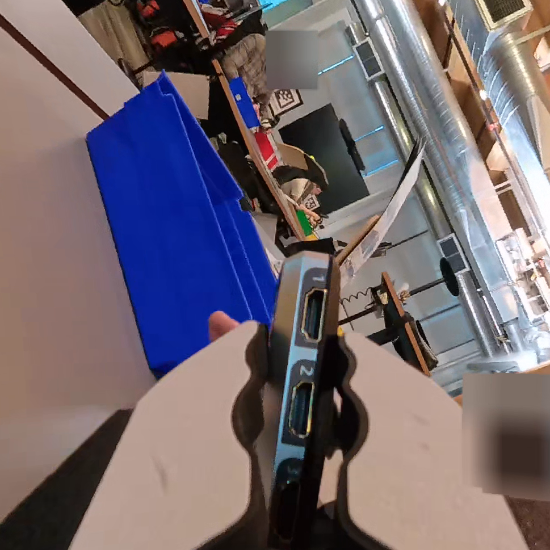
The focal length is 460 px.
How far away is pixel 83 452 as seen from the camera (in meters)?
0.081

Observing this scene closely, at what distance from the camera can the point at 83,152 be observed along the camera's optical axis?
1.603 ft

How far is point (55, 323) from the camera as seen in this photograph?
305 millimetres

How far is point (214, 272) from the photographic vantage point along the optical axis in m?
0.394

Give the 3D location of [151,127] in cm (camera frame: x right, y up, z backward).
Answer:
(-11.4, 12.9, -47.7)

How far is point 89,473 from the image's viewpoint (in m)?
0.076

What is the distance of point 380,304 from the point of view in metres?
3.320

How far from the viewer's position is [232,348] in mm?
112

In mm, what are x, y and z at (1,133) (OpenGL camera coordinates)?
(-193, 93, -368)

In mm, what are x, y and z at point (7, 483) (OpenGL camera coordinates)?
(-125, -99, -206)

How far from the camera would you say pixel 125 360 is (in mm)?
362

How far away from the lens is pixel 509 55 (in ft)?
12.198
